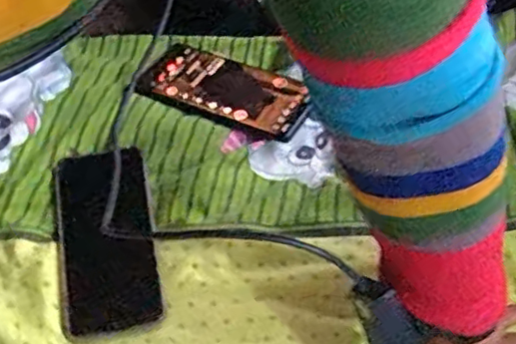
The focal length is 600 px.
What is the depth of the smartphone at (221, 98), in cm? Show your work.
Edge pixels: (145, 69), (304, 119)
Real size across the view ≈ 15.4 cm
Apparent size = sqrt((304 - 145)^2 + (119 - 69)^2) = 167 px
Depth = focal length * real size / apparent size = 600 * 15.4 / 167 = 55.3 cm
